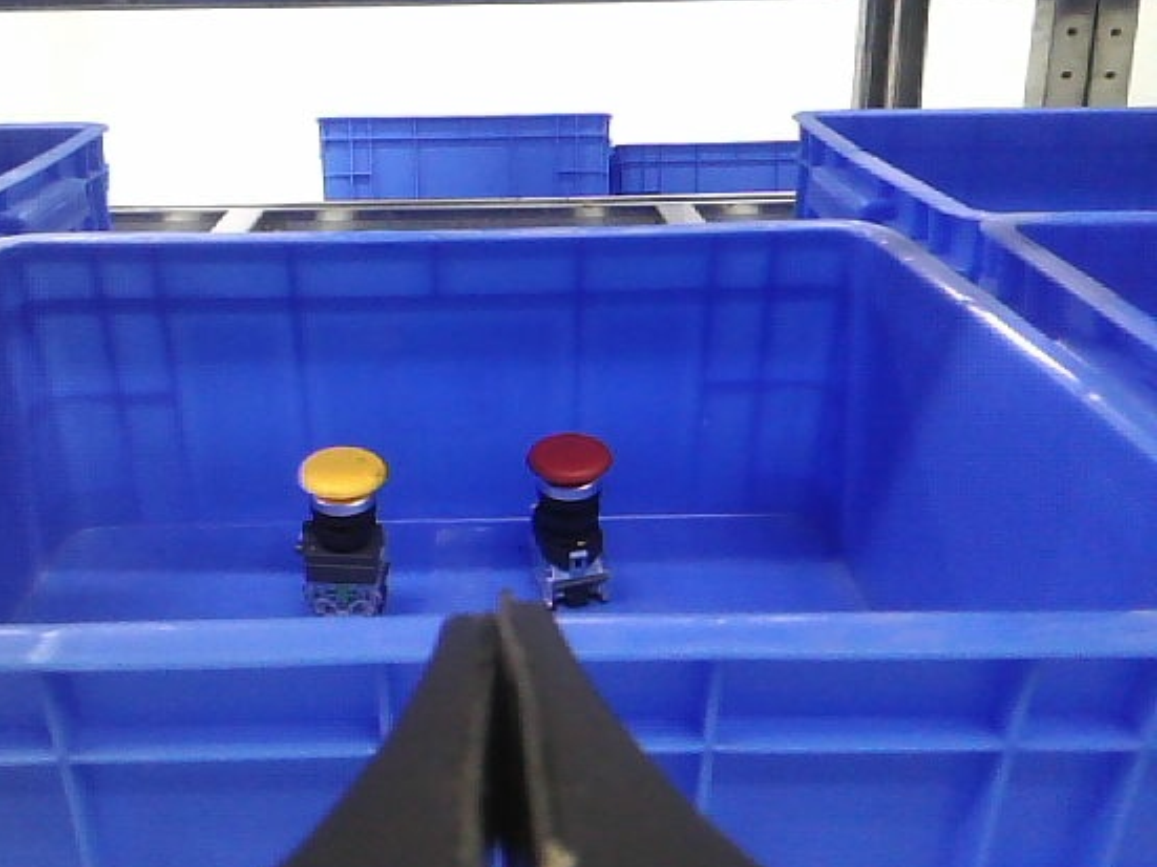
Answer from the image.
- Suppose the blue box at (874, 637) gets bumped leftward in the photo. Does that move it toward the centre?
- yes
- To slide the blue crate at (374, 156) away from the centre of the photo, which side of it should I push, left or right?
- right
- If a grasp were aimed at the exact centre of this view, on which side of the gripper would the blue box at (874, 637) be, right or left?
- right
